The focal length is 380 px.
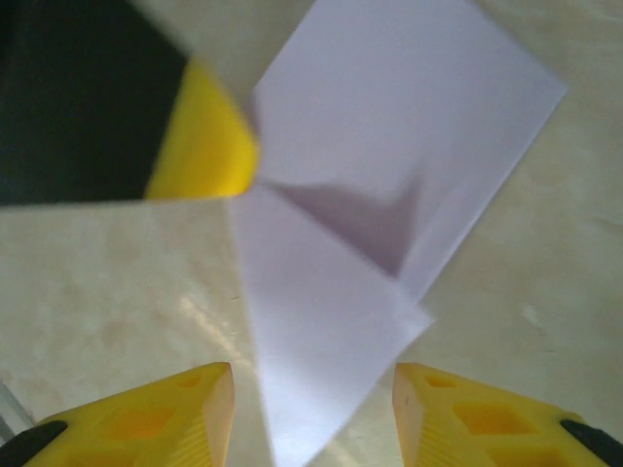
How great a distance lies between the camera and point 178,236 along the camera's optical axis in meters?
0.19

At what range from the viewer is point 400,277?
0.16m

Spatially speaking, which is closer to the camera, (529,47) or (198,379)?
(198,379)

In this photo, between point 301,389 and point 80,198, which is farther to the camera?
point 301,389

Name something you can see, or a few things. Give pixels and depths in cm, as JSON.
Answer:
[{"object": "sheet", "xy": [321, 332], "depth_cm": 16.3}]

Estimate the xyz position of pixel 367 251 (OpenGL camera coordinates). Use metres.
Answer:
(0.024, -0.006, -0.162)

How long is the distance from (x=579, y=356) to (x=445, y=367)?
0.05 metres

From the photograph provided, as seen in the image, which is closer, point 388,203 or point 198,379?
point 198,379

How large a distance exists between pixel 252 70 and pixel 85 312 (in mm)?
152

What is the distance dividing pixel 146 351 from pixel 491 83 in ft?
0.66

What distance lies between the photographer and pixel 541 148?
0.500 feet

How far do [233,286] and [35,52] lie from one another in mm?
124

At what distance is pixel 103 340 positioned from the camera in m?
0.19

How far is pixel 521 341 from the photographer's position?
147 mm

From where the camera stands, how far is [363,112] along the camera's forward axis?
173 millimetres

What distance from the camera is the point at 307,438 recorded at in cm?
16.3

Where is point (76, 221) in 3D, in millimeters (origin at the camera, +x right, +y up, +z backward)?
(-128, 9, -207)

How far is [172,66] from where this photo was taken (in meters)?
0.08
